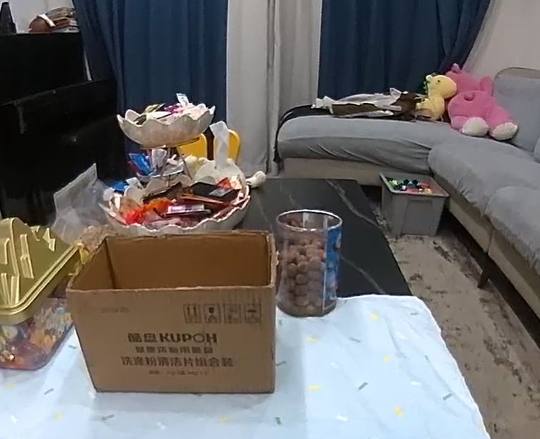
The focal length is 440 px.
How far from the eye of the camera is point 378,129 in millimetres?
2164

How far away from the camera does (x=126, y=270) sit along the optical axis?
0.601 m

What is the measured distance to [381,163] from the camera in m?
2.147

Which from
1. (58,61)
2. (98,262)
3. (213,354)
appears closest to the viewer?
(213,354)

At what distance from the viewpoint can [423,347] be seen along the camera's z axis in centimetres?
57.4

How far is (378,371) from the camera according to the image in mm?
532

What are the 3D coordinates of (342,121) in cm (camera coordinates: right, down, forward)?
(36.4, -52.2, 224.6)

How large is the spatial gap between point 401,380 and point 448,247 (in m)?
1.481

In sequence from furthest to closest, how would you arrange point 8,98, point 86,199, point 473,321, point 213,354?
point 8,98 → point 473,321 → point 86,199 → point 213,354

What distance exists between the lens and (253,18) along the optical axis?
262.6cm

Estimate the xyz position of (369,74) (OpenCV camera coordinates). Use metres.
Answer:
(0.637, -1.004, 2.813)

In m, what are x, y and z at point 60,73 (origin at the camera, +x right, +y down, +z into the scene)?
(-1.349, -1.022, 2.551)

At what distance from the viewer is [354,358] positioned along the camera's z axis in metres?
0.562

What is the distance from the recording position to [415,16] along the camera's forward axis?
2.669 metres

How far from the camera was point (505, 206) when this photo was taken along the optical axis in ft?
4.199

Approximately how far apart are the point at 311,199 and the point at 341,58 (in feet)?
6.404

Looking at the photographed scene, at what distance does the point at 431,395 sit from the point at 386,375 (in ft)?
0.215

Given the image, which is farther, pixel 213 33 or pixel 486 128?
pixel 213 33

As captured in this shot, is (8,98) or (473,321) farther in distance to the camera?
(8,98)

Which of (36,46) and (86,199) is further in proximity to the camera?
(36,46)

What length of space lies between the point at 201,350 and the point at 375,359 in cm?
23.9

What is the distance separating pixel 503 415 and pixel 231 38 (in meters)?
2.555

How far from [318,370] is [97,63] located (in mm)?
2922
